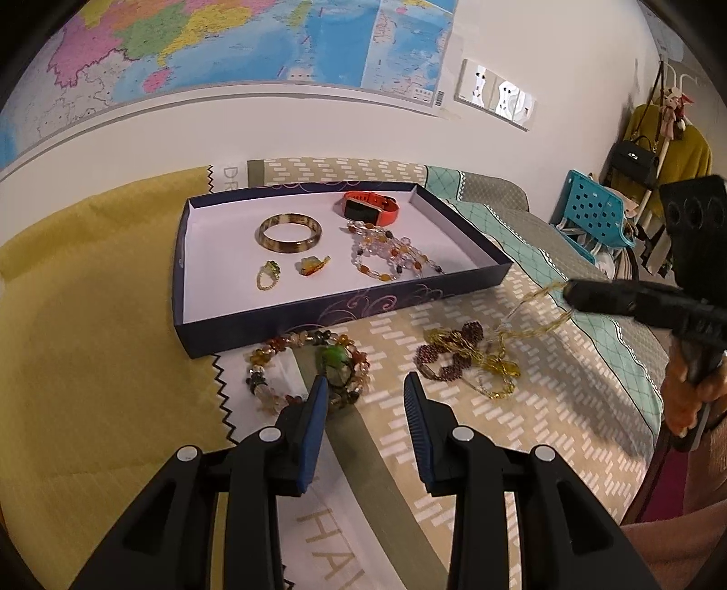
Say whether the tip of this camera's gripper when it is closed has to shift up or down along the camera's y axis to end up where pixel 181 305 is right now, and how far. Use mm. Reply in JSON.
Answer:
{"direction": "up", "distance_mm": 40}

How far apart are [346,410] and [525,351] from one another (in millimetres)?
163

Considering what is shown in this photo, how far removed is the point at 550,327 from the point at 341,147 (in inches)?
14.38

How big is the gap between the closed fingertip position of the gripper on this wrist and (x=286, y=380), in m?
0.054

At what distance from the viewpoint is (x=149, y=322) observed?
16.2 cm

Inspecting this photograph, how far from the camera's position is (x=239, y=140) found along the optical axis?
0.943ft

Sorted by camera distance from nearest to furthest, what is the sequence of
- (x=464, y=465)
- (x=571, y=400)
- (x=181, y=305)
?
(x=464, y=465)
(x=181, y=305)
(x=571, y=400)

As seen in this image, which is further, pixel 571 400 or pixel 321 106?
pixel 321 106

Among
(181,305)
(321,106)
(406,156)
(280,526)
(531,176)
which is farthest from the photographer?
(531,176)

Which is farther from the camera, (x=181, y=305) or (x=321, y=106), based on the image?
(x=321, y=106)

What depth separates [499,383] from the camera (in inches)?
7.24

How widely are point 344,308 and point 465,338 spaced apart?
0.322ft

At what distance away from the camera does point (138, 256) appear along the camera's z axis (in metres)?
0.209

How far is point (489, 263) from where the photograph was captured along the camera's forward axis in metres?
0.282

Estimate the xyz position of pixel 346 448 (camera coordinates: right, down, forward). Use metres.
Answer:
(-0.009, 0.072, 0.136)

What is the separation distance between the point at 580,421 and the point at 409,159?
17.75 inches

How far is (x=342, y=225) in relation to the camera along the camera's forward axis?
0.945ft

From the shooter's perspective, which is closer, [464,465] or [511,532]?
[464,465]

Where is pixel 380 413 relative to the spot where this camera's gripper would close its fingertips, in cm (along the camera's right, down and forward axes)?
(1.0, 2.3, 2.4)

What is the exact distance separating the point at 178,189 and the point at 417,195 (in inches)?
12.68

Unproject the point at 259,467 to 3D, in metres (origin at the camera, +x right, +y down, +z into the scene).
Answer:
(-0.028, 0.041, 0.062)

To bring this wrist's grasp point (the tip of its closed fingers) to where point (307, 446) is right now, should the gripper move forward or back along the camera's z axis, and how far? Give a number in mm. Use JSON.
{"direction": "back", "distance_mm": 54}

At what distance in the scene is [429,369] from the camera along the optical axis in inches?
7.22

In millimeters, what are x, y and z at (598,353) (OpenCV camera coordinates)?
(265, 45, 231)

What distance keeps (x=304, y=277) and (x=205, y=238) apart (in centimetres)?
11.5

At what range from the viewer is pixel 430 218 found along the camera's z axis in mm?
347

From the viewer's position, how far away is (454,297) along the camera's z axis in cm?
24.5
